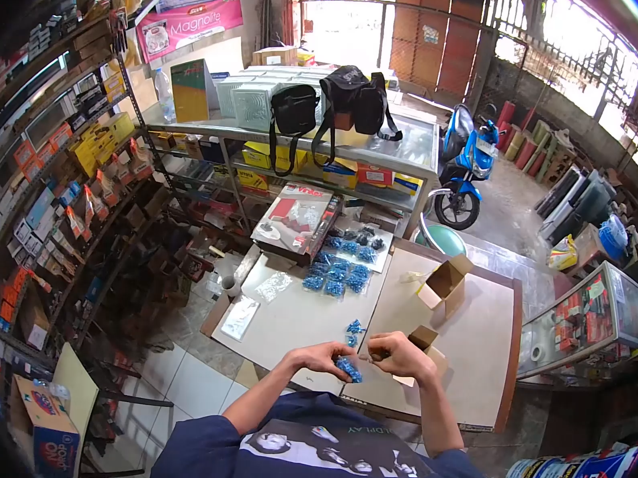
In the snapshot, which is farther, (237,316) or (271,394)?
(237,316)

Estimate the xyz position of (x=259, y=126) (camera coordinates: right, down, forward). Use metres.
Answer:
(-0.251, -0.470, 0.938)

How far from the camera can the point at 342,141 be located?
41.41 inches

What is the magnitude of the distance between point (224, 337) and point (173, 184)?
143.6cm

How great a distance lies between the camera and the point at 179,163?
6.716 ft

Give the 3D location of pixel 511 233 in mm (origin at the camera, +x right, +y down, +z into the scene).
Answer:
(2231, -63, 2233)

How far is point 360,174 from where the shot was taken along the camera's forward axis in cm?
99.9

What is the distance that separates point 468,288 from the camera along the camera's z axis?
857mm

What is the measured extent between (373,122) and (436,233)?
1.037m

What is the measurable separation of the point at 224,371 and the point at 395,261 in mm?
1281

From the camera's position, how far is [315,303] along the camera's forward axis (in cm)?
83.8

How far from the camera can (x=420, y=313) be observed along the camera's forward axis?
0.815 meters

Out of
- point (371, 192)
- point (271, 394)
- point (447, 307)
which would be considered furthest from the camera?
point (371, 192)

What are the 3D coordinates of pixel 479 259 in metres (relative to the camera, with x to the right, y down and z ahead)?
(1.330, 0.176, 1.733)

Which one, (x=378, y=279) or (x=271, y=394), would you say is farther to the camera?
(x=378, y=279)

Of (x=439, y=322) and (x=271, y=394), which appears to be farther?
(x=439, y=322)

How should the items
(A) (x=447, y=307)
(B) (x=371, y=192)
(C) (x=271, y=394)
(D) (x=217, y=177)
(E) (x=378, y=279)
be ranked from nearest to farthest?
1. (C) (x=271, y=394)
2. (A) (x=447, y=307)
3. (E) (x=378, y=279)
4. (B) (x=371, y=192)
5. (D) (x=217, y=177)

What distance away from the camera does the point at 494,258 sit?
5.966 feet

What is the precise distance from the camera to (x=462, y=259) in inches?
33.80

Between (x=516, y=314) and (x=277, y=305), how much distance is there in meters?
0.990

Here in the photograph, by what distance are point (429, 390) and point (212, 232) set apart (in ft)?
5.874

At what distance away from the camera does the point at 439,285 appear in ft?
2.748

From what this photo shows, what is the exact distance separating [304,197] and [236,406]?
79.7cm
